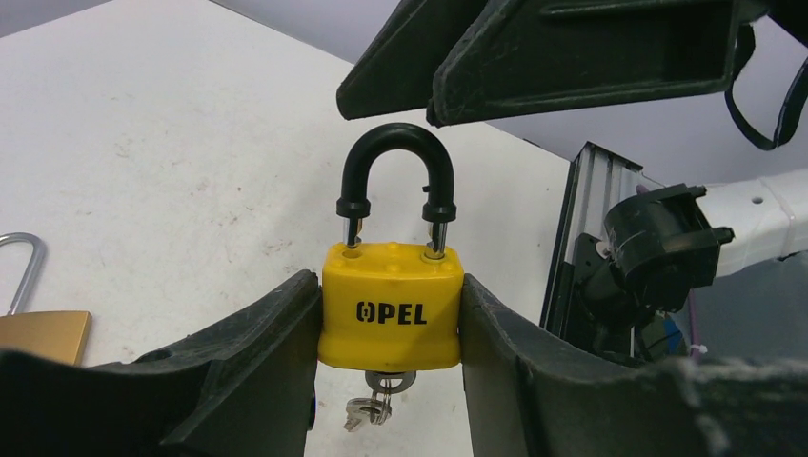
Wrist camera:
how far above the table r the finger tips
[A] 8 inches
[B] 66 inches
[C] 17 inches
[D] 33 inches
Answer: A
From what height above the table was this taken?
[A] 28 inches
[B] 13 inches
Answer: B
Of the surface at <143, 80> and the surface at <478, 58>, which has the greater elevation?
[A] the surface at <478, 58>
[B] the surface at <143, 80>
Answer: A
